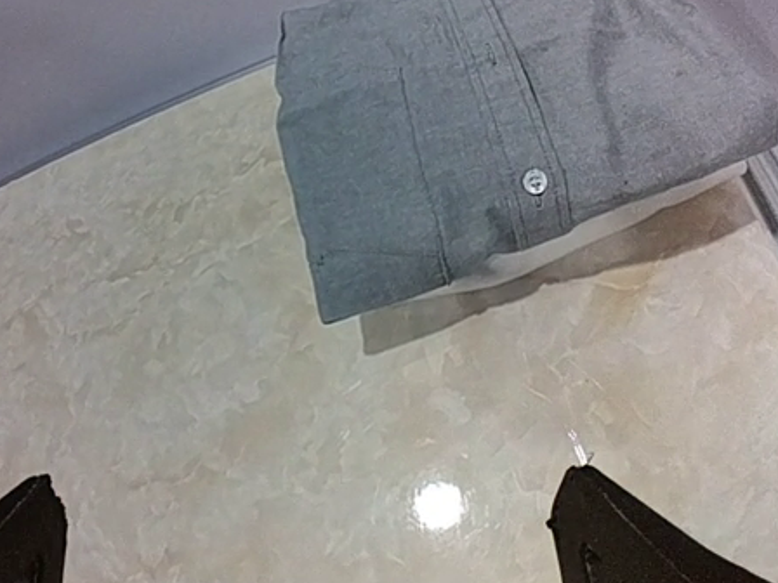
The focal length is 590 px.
the move, not forward, that aims the claw at the garment at 527,82? (Unit: m) Answer: right: 0.116m, up: 0.027m
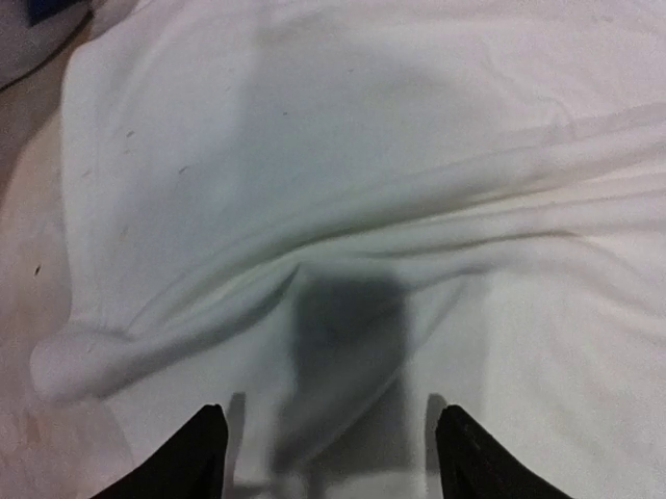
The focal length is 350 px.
the move, not forward, that aims the claw at the white cloth at 346,212? (Unit: m) Answer: right: 0.005m, up: 0.047m
